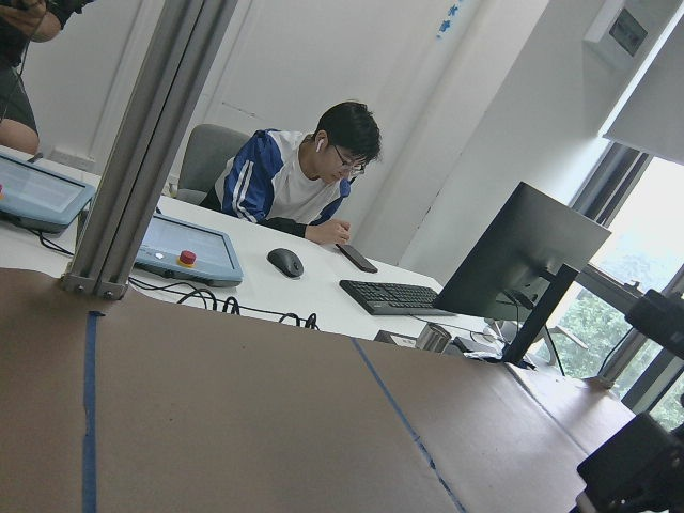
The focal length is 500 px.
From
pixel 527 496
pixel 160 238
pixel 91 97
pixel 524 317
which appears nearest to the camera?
pixel 527 496

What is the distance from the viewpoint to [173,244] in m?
0.997

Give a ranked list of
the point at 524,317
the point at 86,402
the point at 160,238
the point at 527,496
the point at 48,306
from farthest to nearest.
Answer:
the point at 524,317
the point at 160,238
the point at 527,496
the point at 48,306
the point at 86,402

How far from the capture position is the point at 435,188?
93.25 inches

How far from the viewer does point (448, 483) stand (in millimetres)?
601

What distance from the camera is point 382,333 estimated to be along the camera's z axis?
39.16 inches

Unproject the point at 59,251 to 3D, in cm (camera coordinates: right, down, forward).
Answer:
(-47.8, -1.3, 83.7)

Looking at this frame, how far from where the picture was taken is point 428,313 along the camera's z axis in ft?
4.645

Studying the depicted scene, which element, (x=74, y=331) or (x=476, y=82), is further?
(x=476, y=82)

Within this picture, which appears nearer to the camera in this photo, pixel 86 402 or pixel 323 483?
pixel 86 402

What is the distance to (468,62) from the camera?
2.354 metres

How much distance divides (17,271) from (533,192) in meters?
0.882

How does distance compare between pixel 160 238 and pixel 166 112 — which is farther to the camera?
pixel 160 238

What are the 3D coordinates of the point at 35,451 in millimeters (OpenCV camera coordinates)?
(-240, 151, 387)

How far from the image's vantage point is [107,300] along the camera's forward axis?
1.950ft

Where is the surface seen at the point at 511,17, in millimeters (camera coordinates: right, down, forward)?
(755, -1082, 2219)

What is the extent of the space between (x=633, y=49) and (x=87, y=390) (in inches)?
110.26

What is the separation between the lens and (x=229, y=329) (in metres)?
0.673

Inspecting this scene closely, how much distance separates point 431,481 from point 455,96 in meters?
2.111

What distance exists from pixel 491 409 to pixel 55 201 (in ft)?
2.840

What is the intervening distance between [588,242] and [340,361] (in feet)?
2.745

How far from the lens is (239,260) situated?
3.798 ft

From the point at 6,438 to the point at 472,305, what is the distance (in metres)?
0.934
